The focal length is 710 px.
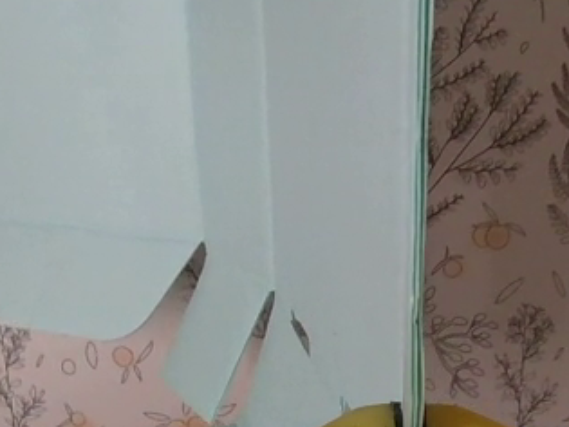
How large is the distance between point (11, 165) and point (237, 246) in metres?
0.09

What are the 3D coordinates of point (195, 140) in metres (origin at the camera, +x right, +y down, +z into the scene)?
(-0.028, -0.024, 0.239)

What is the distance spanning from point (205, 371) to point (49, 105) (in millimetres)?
103

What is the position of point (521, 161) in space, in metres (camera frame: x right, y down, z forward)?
(0.084, -0.018, 0.242)

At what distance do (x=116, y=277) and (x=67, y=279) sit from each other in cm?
1.7

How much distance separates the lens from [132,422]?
11.77 inches

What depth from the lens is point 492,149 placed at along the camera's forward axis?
242mm

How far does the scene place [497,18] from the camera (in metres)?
0.23

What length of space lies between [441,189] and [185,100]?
0.308 ft

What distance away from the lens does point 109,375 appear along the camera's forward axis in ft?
0.97

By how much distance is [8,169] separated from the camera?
0.26m

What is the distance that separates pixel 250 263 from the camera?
23.3cm

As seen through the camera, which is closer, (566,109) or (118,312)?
(566,109)

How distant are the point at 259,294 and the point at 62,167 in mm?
83

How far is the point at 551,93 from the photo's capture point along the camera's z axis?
23.3 cm

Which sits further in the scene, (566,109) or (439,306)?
(439,306)

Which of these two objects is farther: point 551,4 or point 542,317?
point 542,317

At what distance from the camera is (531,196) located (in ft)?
0.80

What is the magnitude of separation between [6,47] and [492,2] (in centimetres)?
16.2

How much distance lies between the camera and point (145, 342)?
288mm

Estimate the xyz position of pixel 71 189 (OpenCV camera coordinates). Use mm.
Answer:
(-71, -9, 255)
